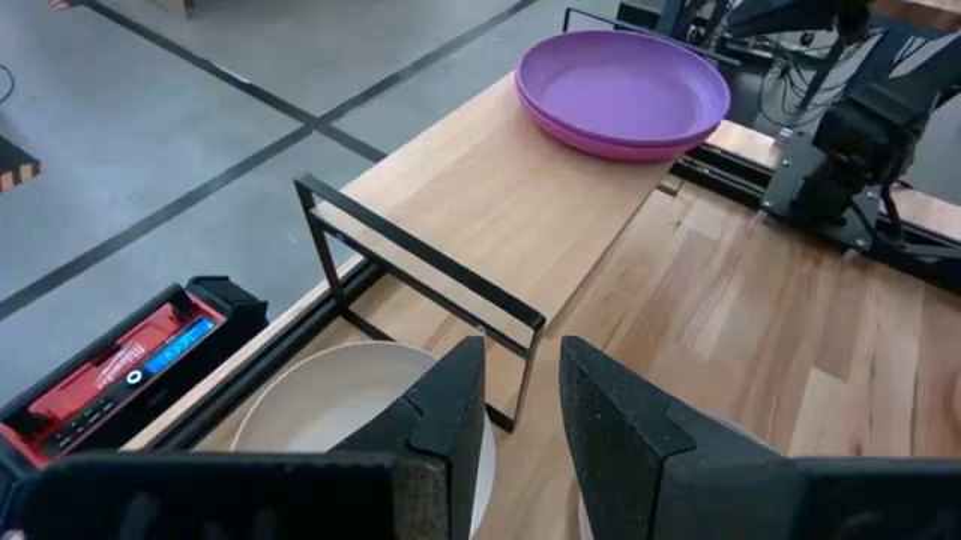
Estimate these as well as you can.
What distance lies between the white plate seen at (338,389) and the tips of the gripper, in centimetres? Leave out the unit.
Answer: 35.0
